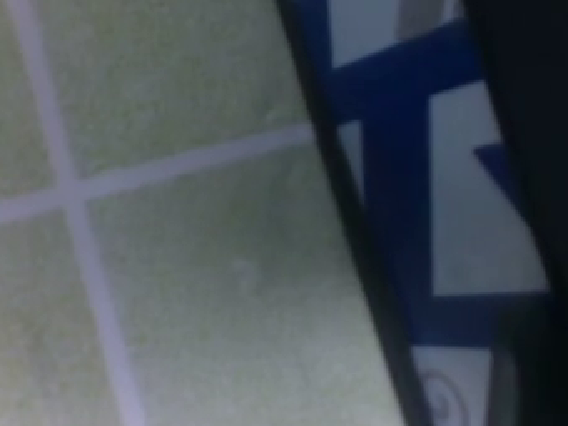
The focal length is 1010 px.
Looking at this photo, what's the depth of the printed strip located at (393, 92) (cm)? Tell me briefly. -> Measured from the camera, the printed strip located at (393, 92) is 12.9 cm away.
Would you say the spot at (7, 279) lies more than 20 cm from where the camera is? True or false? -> False.
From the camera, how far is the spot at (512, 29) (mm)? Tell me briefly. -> The camera is separated from the spot at (512, 29) by 114 mm.
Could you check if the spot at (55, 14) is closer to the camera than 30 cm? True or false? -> True.
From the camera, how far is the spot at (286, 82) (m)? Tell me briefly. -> Along the camera's viewing axis, the spot at (286, 82) is 0.142 m out.
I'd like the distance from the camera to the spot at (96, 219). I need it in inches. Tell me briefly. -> Looking through the camera, the spot at (96, 219) is about 5.0 in away.
